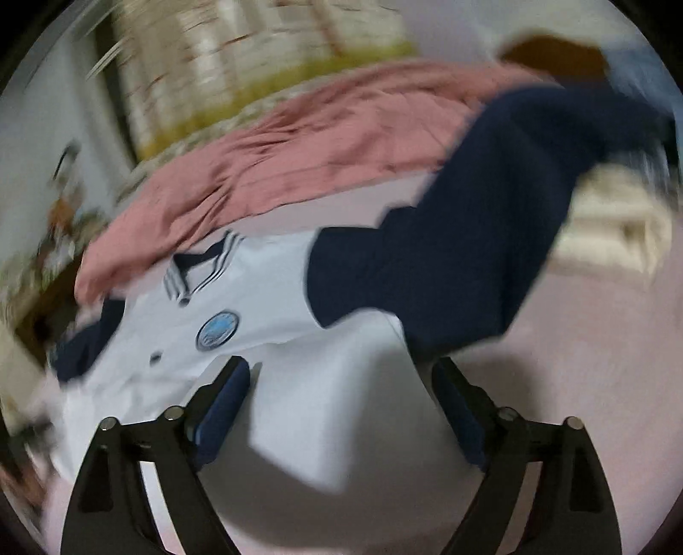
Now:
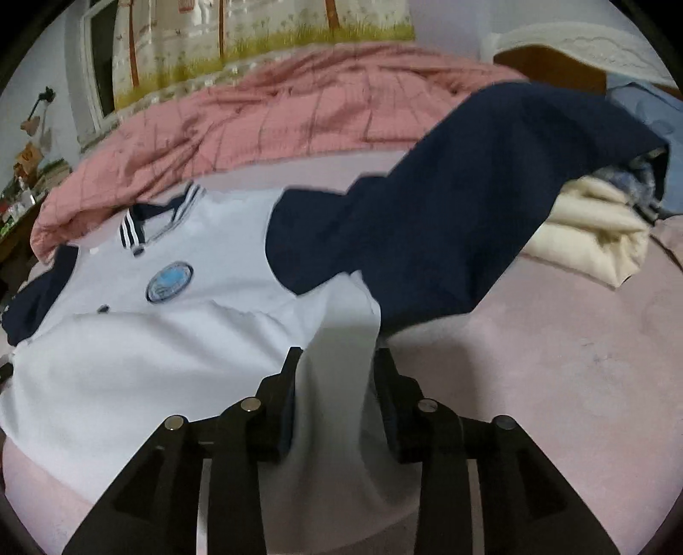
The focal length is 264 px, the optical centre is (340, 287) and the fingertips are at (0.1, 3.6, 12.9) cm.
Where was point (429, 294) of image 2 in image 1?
[464, 317]
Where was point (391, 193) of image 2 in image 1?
[418, 223]
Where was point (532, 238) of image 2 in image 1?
[556, 246]
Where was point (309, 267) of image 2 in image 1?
[350, 305]
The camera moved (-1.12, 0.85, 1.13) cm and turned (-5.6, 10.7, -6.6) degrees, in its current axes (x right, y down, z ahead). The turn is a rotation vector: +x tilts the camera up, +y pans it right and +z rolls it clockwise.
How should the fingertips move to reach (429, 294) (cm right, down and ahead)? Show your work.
In image 1: (464, 317)
Lens distortion: too large to triangulate
Depth: about 16.5 cm
Right of the camera: about 5.8 cm
Down from the camera: about 0.4 cm
Offset = (right, down, depth) - fingertips = (5.8, 0.4, 16.5) - (0.1, 3.6, 12.9) = (5.7, -3.2, 3.6) cm
Between the fingers? no
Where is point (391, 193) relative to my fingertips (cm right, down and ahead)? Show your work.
In image 1: (418, 223)
Lens distortion: too large to triangulate
Depth: about 20.1 cm
Right of the camera: about 4.1 cm
Down from the camera: about -7.6 cm
Offset = (right, down, depth) - fingertips = (4.1, -7.6, 20.1) - (0.1, 3.6, 12.9) = (4.0, -11.2, 7.2) cm
Between the fingers? no
